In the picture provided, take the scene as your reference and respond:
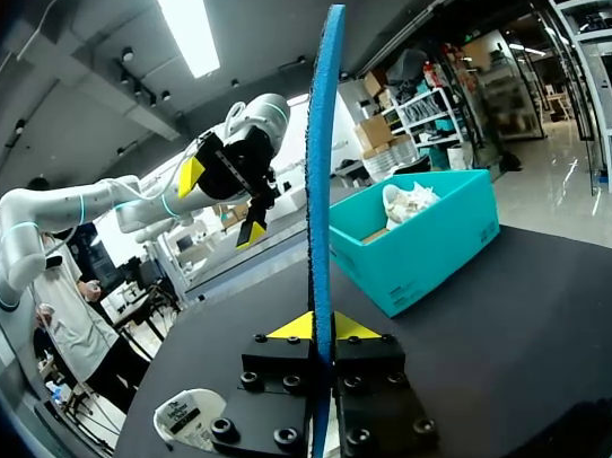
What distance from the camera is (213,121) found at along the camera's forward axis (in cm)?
424.3

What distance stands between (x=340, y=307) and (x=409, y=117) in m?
3.830

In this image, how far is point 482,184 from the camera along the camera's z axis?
0.338 m

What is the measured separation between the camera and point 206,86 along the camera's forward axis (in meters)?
3.580

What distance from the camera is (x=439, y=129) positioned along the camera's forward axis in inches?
110.88

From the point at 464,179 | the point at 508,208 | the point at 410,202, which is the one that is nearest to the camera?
the point at 464,179

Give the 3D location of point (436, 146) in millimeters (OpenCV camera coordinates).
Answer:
(2015, -1303, 3138)

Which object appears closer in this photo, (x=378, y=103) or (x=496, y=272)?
(x=496, y=272)

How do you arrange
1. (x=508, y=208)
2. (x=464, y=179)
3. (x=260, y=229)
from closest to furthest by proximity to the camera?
(x=260, y=229)
(x=464, y=179)
(x=508, y=208)

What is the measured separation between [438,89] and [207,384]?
11.390 ft

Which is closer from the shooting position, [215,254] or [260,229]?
[260,229]

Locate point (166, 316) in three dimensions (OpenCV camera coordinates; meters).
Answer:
(-2.476, 1.525, 3.452)

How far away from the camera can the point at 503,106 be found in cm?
310.4

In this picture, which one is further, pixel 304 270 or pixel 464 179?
pixel 304 270

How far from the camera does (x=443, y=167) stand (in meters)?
3.162

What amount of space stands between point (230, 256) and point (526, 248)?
4.854 ft

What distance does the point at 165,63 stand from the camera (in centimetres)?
227.6

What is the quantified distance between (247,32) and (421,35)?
2.734 m

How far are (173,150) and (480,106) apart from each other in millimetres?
5462

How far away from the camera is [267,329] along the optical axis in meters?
0.489

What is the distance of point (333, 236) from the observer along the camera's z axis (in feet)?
1.558

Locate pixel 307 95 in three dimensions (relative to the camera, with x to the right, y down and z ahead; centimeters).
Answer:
(-0.9, -281.5, 444.0)

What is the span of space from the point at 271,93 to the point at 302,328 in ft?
16.920
